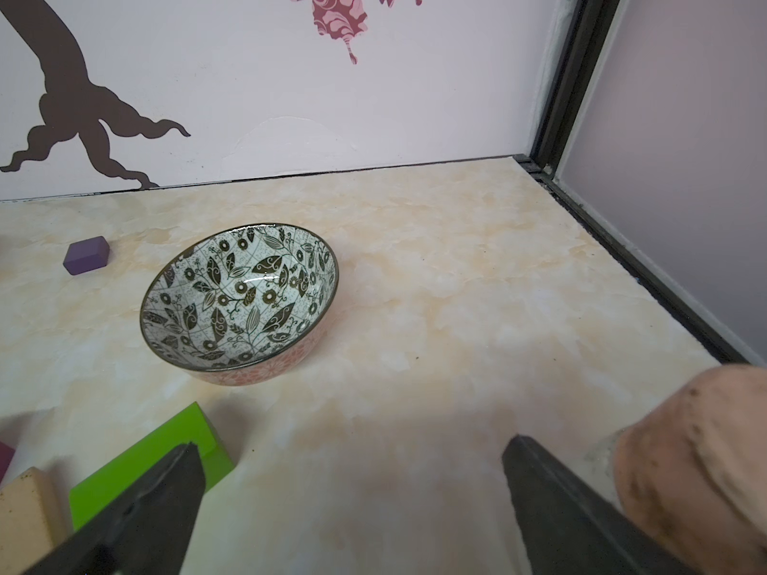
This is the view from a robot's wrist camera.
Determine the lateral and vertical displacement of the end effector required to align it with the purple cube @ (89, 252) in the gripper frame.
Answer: Left by 10.0 inches, down by 1.2 inches.
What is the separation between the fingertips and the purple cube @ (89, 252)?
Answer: Roughly 13.3 inches.
